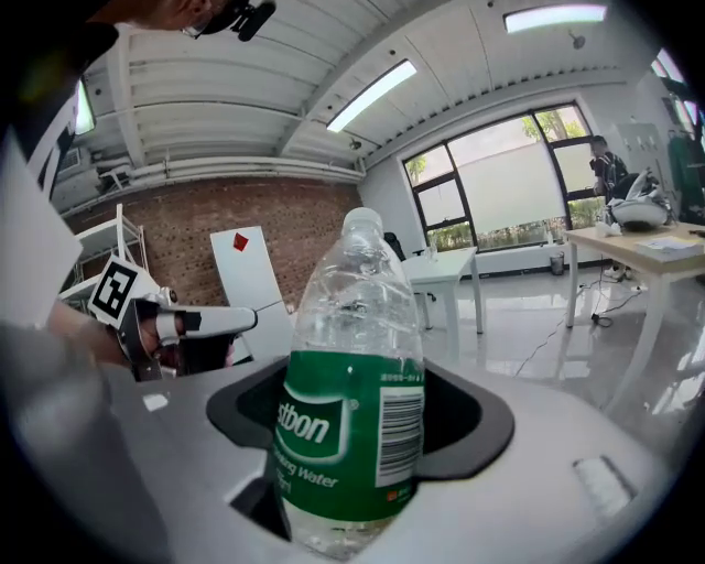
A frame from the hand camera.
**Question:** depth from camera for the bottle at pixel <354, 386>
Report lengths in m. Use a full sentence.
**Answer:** The bottle at pixel <354, 386> has a depth from the camera of 0.07 meters.

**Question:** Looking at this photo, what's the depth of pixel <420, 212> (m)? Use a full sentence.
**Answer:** From the viewpoint of this photo, pixel <420, 212> is 3.06 meters away.

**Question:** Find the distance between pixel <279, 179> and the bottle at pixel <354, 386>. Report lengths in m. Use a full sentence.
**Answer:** Between pixel <279, 179> and the bottle at pixel <354, 386>, the distance is 2.99 meters.

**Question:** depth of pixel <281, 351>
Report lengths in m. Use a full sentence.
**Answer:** Measured from the camera, pixel <281, 351> is 1.58 meters away.

